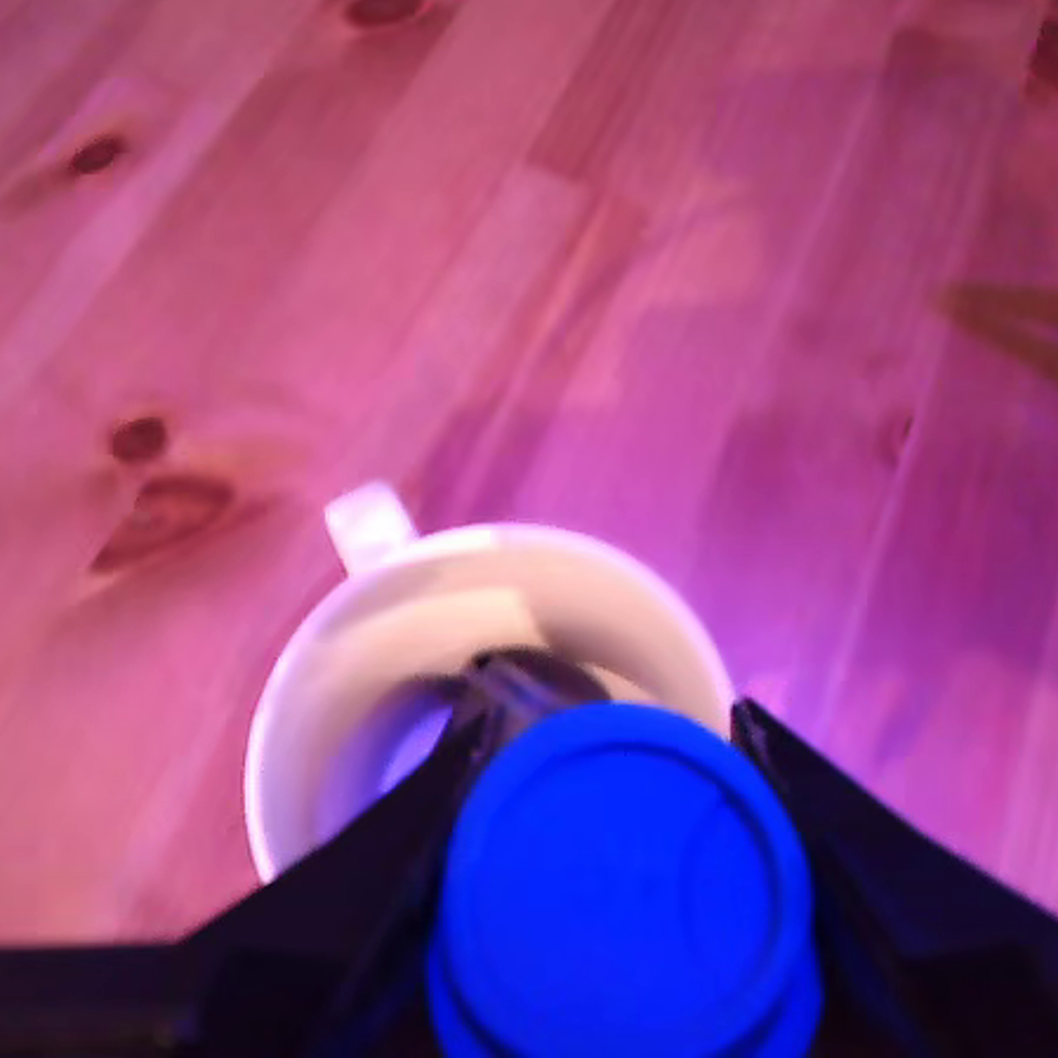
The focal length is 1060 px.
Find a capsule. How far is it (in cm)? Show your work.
Position in the image: (625, 882)
Edge pixels: (441, 880), (809, 880)
Size in pixels = 809 − 441 = 368 px
True size ≈ 2.9 cm
Depth = focal length × true size ÷ size in pixels = 1060 × 2.9 ÷ 368 = 8.4 cm
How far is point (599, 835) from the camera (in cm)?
8.7
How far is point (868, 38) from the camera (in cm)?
36.6
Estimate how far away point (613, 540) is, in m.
0.280
